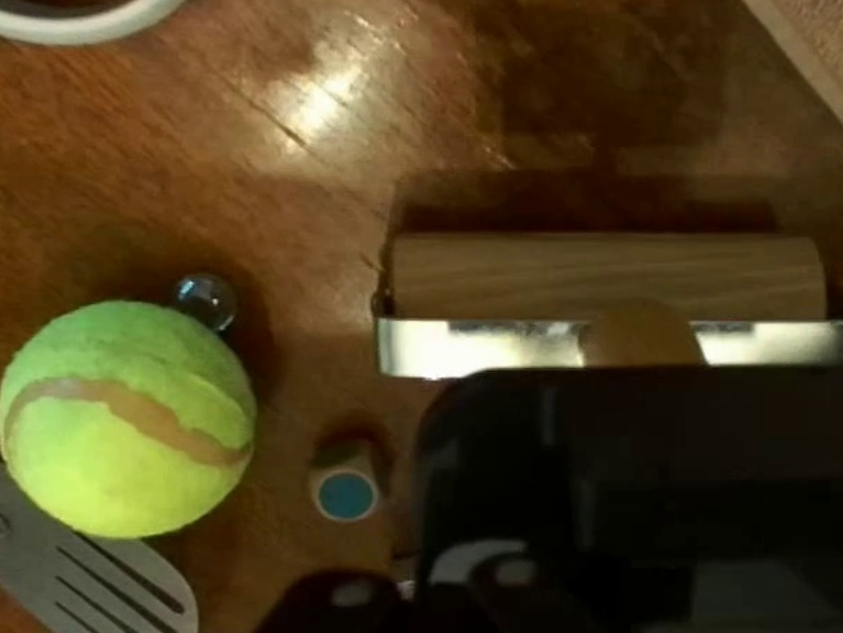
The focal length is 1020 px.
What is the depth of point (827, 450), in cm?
14.5
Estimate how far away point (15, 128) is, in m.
0.27
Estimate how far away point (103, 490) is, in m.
0.25
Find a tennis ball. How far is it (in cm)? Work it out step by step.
Pixel: (126, 418)
Endpoints: (126, 301), (126, 536)
Size in the image = 536 − 301 = 235 px
True size ≈ 6.0 cm
Depth = focal length × true size / size in the image = 1020 × 6.0 / 235 = 26.0 cm
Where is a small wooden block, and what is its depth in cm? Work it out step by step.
Pixel: (348, 462)
Endpoints: (338, 441), (352, 520)
Size in the image = √((352 − 338)² + (520 − 441)²) = 80 px
True size ≈ 2.5 cm
Depth = focal length × true size / size in the image = 1020 × 2.5 / 80 = 31.9 cm
